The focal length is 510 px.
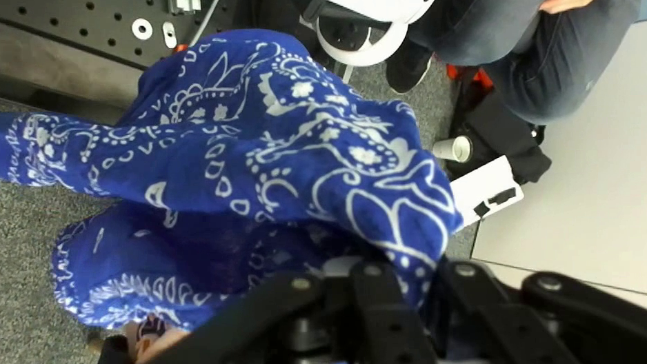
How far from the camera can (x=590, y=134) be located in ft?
5.842

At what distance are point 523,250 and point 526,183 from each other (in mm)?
247

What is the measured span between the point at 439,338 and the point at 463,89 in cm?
187.7

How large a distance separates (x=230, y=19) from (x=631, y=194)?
1523mm

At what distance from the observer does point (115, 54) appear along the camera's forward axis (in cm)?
47.7

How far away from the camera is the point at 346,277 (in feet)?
0.432

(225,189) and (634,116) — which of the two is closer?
(225,189)

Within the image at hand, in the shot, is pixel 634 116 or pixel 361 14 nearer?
pixel 361 14

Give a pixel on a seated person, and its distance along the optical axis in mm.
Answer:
(548, 19), 1027 mm

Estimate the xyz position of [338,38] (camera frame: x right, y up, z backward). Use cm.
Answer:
(1.5, 14.6, -51.7)

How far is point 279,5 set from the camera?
0.586m

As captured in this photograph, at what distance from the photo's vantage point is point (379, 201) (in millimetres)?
135

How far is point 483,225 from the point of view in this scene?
6.622 ft

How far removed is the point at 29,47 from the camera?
1.442 feet

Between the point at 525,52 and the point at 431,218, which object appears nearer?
the point at 431,218

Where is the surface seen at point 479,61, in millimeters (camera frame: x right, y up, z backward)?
(312, 243, -1031)

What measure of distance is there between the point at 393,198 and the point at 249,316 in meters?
0.051

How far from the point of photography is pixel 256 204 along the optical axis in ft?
0.476
